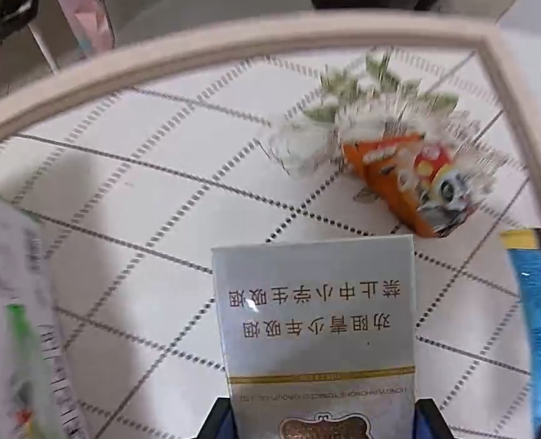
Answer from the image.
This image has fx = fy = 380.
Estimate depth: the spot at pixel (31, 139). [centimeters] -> 26.6 centimeters.
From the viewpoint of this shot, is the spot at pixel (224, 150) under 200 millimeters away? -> No.
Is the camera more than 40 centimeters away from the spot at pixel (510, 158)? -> No.
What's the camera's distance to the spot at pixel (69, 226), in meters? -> 0.249 meters.
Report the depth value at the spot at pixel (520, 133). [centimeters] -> 29.5 centimeters.
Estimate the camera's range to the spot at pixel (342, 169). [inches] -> 10.6 inches.
